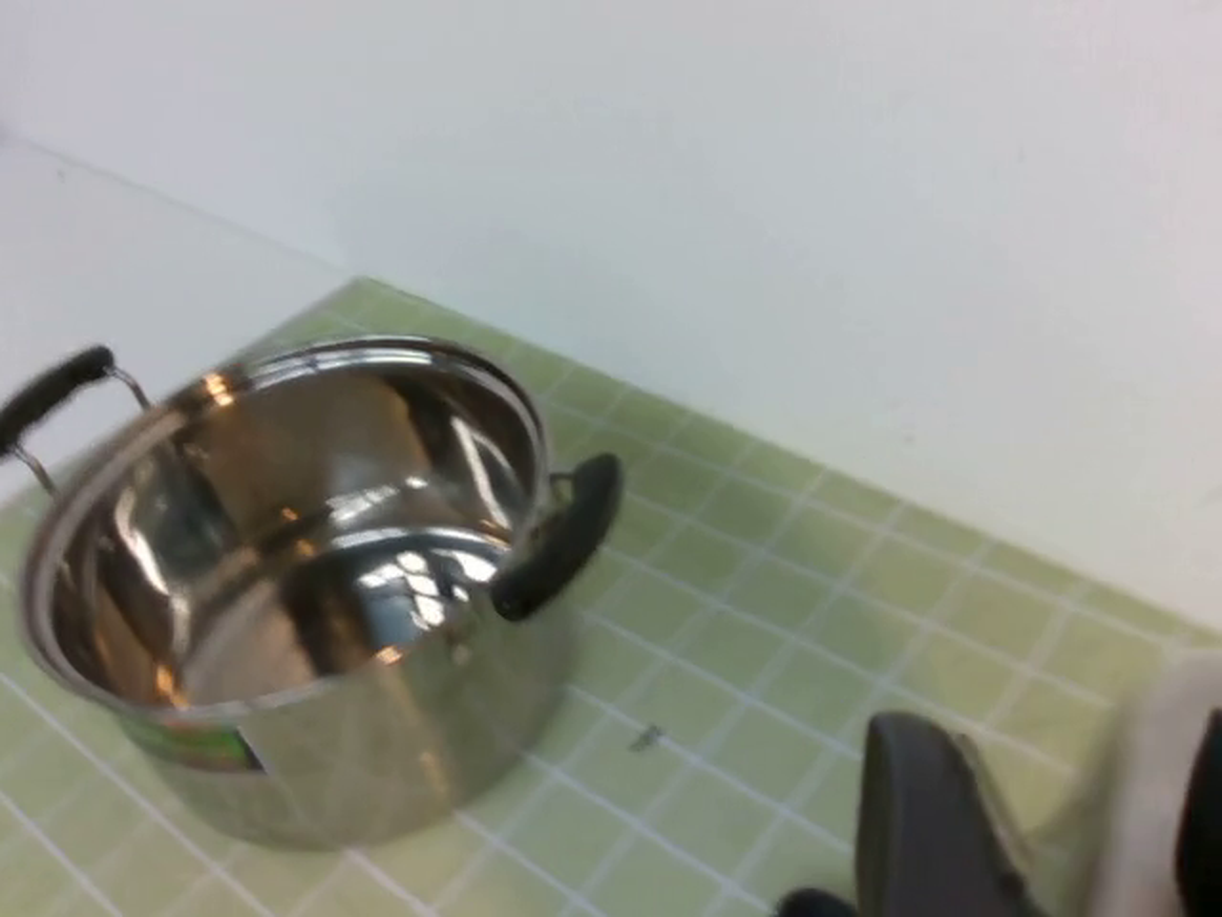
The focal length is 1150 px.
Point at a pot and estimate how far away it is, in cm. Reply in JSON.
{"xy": [302, 574], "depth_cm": 60.8}
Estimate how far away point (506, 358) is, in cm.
78.2
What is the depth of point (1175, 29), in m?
0.396
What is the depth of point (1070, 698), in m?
0.539
